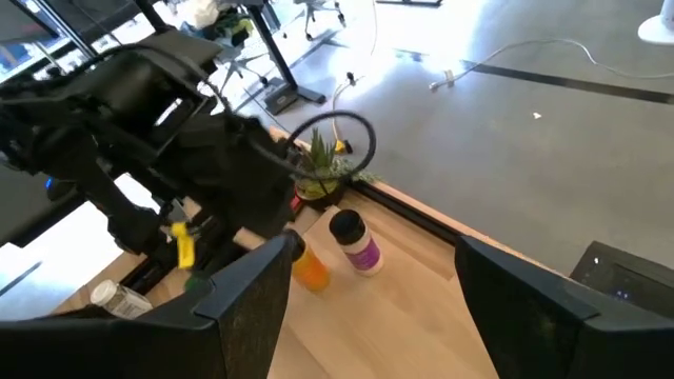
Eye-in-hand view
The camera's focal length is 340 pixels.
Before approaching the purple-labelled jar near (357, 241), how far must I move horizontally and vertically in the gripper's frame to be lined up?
Right 0.9 cm, then down 16.8 cm.

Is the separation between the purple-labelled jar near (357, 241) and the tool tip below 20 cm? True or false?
False.

